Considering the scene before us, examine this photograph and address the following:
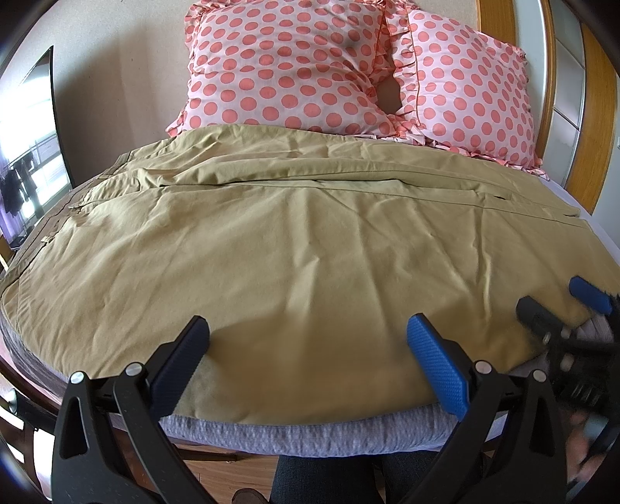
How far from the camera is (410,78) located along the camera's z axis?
40.5 cm

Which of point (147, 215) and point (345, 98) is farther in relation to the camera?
point (345, 98)

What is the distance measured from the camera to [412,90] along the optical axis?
421 millimetres

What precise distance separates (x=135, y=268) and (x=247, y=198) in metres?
0.12

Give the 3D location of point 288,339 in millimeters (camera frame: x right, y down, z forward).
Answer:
(-11, 43, 114)

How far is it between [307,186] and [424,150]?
0.804ft

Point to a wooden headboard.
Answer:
[597,116]

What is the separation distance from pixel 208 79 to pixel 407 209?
1.460ft

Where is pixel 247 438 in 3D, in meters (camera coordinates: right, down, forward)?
(-0.027, 0.079, 0.077)

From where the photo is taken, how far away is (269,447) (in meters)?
0.07

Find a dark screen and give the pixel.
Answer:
(35,155)

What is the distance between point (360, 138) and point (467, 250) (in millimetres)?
308

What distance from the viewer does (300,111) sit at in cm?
37.8

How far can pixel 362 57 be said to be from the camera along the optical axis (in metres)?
0.39

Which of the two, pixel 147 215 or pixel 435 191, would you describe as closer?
pixel 147 215

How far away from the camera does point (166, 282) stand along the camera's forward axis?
0.14 m

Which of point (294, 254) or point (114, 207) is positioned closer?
point (294, 254)

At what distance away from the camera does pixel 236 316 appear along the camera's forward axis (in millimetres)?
125

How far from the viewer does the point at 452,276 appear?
0.14 meters
